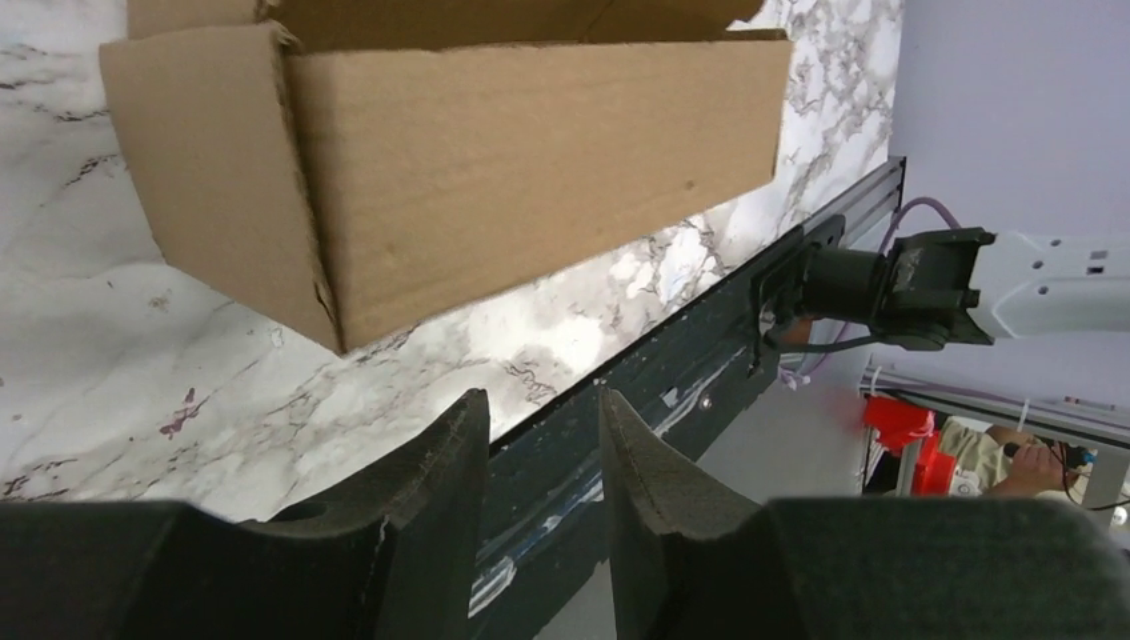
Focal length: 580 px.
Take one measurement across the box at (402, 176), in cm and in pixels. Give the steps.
Physical size ~ 19.4 cm
Edge pixels: (132, 176), (772, 176)
Size in pixels = 772 - 132 = 640 px
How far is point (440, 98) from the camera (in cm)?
9.5
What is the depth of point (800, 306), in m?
0.505
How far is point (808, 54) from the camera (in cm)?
44.2
